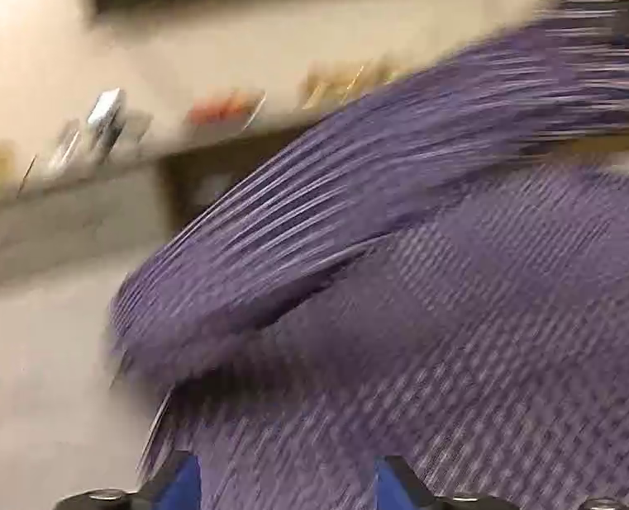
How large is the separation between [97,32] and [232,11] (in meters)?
0.461

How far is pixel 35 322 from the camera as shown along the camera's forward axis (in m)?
0.518

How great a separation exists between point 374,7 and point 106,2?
2.944 ft

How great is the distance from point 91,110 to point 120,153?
38.7 cm

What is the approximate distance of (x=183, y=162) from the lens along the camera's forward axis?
73.05 inches

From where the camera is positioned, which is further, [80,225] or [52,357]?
[80,225]

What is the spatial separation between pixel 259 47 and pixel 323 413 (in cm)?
191.4

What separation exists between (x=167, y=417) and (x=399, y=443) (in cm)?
13.5

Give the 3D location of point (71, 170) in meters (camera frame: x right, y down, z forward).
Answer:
(-0.708, -0.262, 1.731)

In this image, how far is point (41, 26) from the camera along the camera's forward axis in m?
1.903

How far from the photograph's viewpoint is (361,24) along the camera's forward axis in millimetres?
2061

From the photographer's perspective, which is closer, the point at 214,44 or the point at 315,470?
the point at 315,470

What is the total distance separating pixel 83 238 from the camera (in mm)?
1804

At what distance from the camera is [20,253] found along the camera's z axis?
178.7 cm

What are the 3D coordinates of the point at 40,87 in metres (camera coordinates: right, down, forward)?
(-0.936, -0.606, 1.971)

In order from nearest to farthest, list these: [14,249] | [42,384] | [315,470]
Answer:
[315,470], [42,384], [14,249]

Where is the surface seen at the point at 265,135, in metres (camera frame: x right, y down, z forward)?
(-0.140, -0.351, 1.805)

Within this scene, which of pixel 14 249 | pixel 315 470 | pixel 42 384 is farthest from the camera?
pixel 14 249

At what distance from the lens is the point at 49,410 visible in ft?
1.202

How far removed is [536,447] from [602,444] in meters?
0.030

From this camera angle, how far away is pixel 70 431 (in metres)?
0.339

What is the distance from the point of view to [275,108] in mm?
2127

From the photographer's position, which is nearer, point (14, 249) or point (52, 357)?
point (52, 357)
